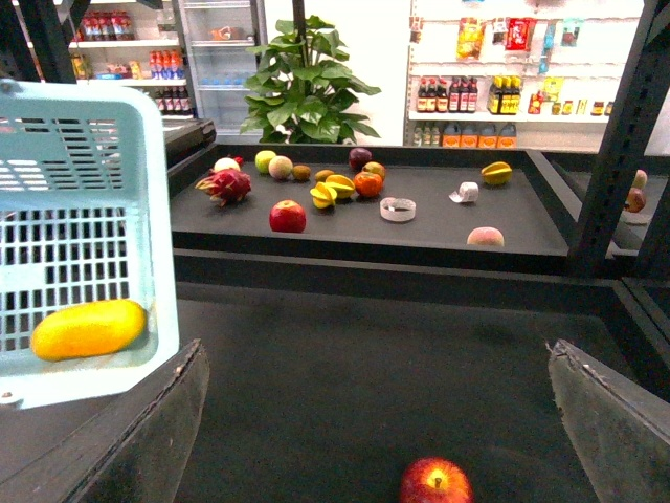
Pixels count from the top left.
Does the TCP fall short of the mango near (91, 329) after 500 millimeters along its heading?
no

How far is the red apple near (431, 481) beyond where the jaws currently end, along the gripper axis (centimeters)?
19.6 centimeters

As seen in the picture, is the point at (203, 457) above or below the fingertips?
below

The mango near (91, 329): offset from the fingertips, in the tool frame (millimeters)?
271 millimeters to the left, then 220 millimeters down, then 268 millimeters forward

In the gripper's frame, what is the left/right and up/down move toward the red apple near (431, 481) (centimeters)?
9.7 centimeters to the right, then 37.3 centimeters down

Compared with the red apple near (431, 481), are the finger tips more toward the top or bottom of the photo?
top

